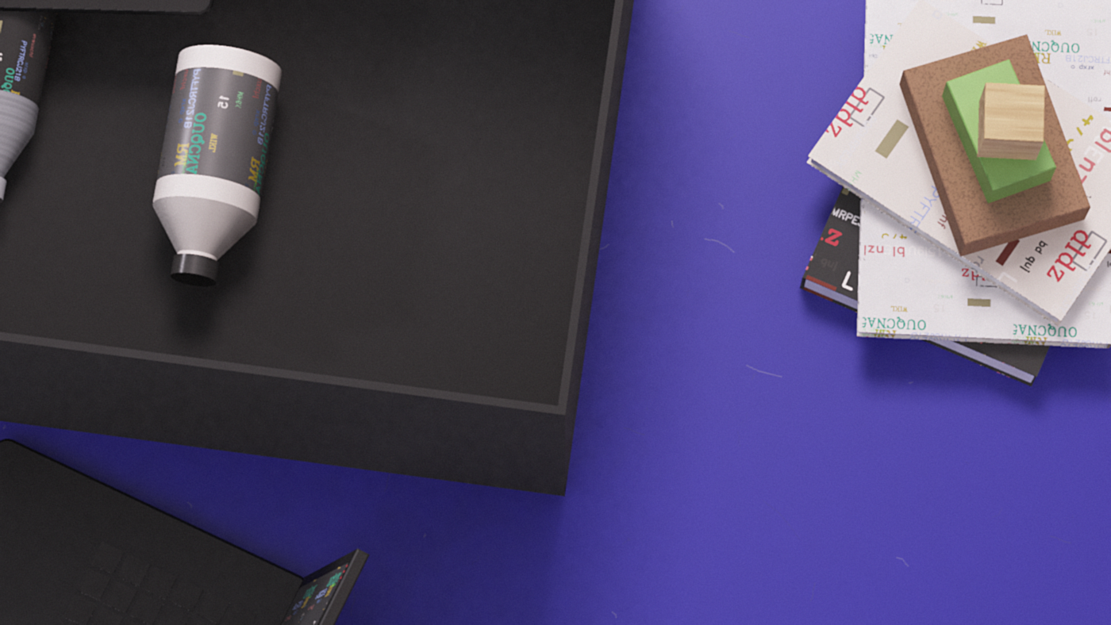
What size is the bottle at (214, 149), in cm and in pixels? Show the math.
Real size ≈ 15.7 cm
Endpoints: (192, 285), (232, 47)
Apparent size = sqrt((232 - 192)^2 + (285 - 47)^2) = 241 px
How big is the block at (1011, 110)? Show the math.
Real size ≈ 4.8 cm
Endpoints: (1009, 158), (1013, 84)
Apparent size = sqrt((1013 - 1009)^2 + (158 - 84)^2) = 74 px
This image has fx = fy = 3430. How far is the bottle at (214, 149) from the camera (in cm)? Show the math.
Depth = focal length * real size / apparent size = 3430 * 15.7 / 241 = 223.4 cm
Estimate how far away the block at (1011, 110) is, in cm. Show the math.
Depth = focal length * real size / apparent size = 3430 * 4.8 / 74 = 222.5 cm
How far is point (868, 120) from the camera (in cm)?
224.1
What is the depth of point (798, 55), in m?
2.308
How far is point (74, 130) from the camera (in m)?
2.292
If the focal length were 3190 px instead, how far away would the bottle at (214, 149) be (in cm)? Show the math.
Depth = focal length * real size / apparent size = 3190 * 15.7 / 241 = 207.8 cm
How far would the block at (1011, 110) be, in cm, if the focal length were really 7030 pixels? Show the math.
Depth = focal length * real size / apparent size = 7030 * 4.8 / 74 = 456.0 cm
